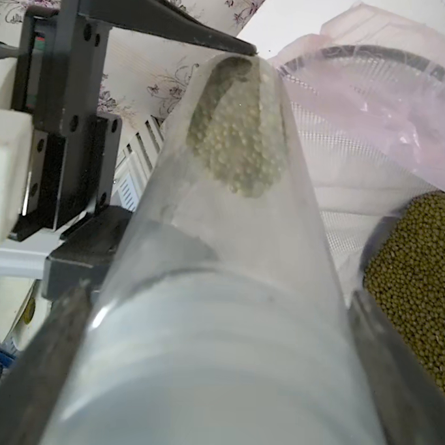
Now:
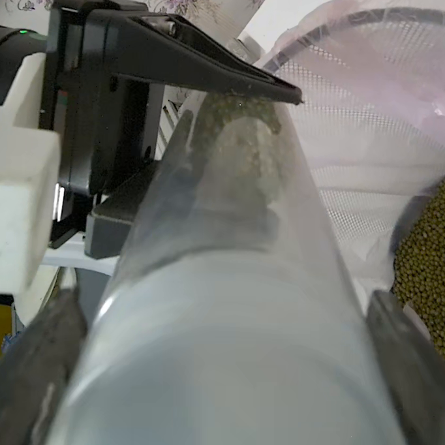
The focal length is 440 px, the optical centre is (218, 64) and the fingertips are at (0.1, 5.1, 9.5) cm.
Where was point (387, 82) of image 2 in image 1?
[357, 111]
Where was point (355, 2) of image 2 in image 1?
[328, 38]
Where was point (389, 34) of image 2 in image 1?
[358, 68]
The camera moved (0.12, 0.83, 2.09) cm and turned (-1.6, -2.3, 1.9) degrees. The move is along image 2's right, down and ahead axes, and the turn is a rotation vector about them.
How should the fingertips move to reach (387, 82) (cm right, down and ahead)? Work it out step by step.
Same point in image 1: (357, 111)
Lens distortion: small, but non-square pixels can throw off triangulation
Depth: about 28.8 cm
Right of the camera = (x - centre x) * depth / focal length = (387 - 218) * 28.8 / 440 = 11.1 cm
Down from the camera = (y - centre y) * depth / focal length = (82 - 64) * 28.8 / 440 = 1.2 cm
From the fingertips = (right, down, depth) - fingertips = (11.1, 1.2, 28.8) - (0.1, 5.1, 9.5) = (11.0, -3.9, 19.3) cm
Between the fingers? no
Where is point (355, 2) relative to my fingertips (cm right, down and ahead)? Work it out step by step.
Same point in image 1: (328, 38)
Lens distortion: small, but non-square pixels can throw off triangulation
Depth: about 26.9 cm
Right of the camera: about 8.3 cm
Down from the camera: about -3.5 cm
From the fingertips = (right, down, depth) - fingertips = (8.3, -3.5, 26.9) - (0.1, 5.1, 9.5) = (8.2, -8.6, 17.4) cm
Between the fingers? no
